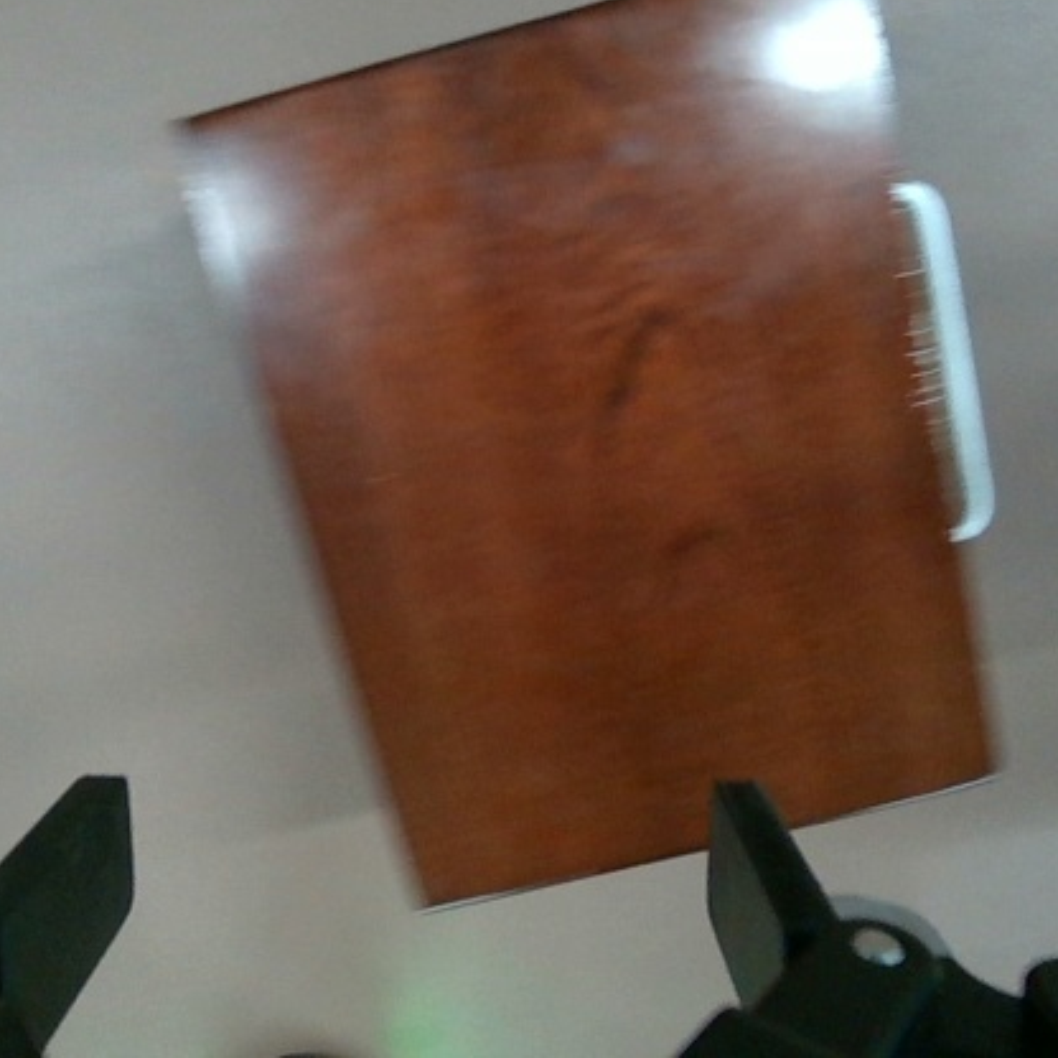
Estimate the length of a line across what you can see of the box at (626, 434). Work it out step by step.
Actual size ≈ 25.6 cm
Edge pixels: (303, 521), (935, 351)
Size in the image = √((935 − 303)² + (521 − 351)²) = 654 px
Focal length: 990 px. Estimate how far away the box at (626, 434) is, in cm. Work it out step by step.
Depth = focal length × actual size ÷ size in the image = 990 × 25.6 ÷ 654 = 38.8 cm
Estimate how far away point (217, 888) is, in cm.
66.7
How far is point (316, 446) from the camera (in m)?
0.389
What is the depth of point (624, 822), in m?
0.419
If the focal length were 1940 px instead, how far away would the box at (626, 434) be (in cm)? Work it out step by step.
Depth = focal length × actual size ÷ size in the image = 1940 × 25.6 ÷ 654 = 75.9 cm
